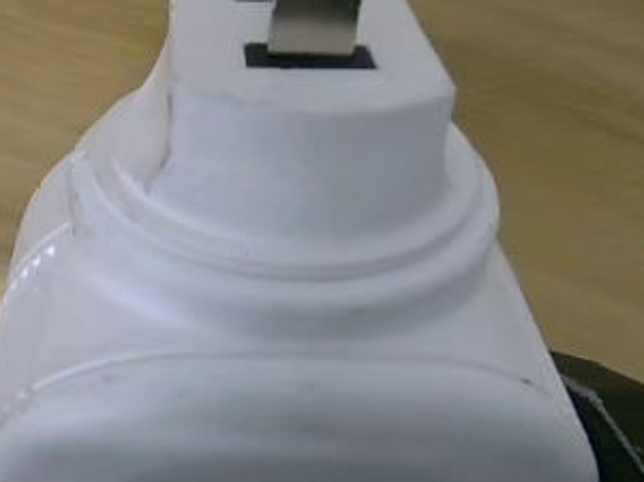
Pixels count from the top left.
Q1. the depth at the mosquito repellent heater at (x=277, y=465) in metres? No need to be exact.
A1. 0.06

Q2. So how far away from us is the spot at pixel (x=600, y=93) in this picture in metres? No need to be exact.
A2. 0.15

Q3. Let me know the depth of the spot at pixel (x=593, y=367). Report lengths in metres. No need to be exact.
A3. 0.09

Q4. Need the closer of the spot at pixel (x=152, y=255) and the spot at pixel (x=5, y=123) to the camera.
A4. spot at pixel (x=152, y=255)

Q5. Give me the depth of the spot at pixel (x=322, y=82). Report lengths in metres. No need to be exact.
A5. 0.06

